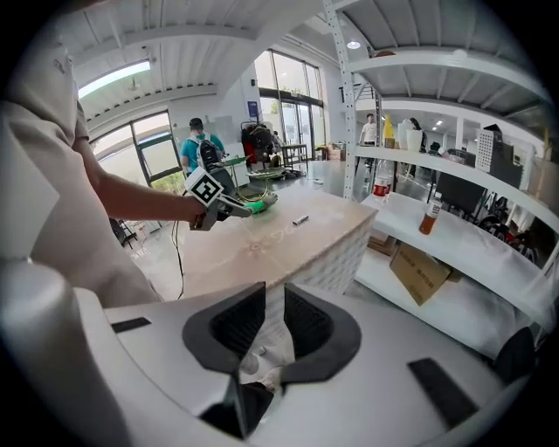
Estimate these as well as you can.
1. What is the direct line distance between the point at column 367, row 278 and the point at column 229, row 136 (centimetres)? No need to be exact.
357cm
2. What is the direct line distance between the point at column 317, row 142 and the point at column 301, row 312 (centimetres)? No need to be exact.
620cm
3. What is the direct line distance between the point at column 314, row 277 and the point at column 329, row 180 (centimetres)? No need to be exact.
267cm
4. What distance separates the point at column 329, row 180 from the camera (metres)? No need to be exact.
2.66m
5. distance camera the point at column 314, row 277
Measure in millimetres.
412mm
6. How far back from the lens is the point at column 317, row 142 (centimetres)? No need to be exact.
502cm
